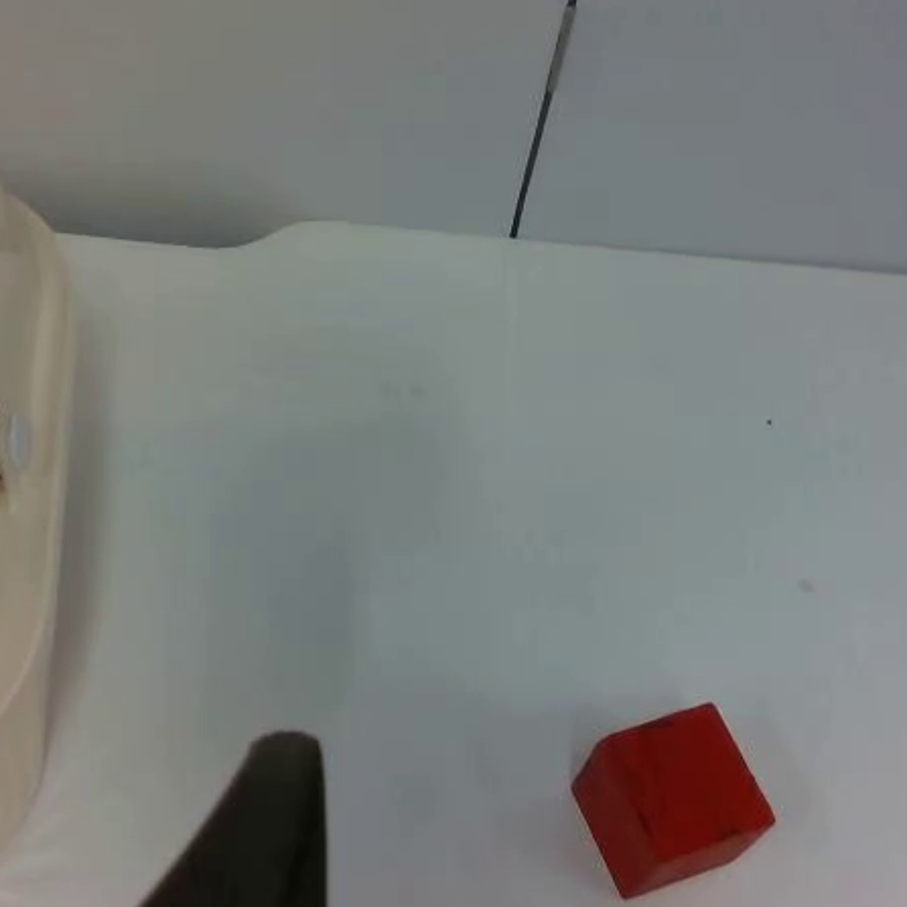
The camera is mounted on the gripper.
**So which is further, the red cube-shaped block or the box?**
the red cube-shaped block

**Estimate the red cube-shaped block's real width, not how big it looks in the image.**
6.9 centimetres

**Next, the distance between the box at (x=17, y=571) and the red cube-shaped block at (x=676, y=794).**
24.7 centimetres

